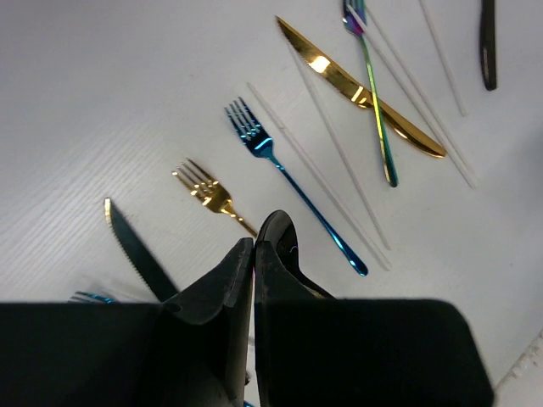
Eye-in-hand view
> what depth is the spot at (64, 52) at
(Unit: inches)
10.5 inches.
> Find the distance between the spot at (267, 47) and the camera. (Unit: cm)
30.0 centimeters.
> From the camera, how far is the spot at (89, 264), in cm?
28.5 centimeters.
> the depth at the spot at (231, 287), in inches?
3.6 inches.
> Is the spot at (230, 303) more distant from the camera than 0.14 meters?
No.
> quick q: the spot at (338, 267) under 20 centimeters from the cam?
No.
